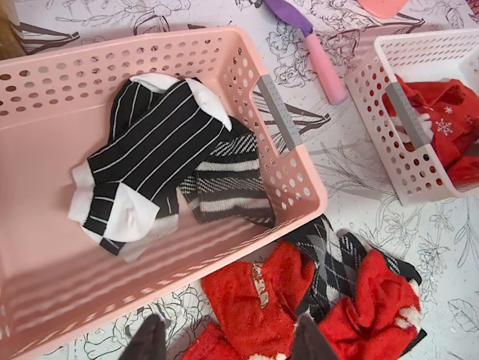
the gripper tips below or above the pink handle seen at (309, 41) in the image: below
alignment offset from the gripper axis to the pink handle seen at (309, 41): right 11.5 cm, up 0.8 cm
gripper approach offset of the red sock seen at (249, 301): 13.3 cm
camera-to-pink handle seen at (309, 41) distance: 47.0 cm
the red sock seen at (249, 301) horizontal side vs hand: right
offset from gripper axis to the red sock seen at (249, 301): right 1.6 cm, down 14.9 cm
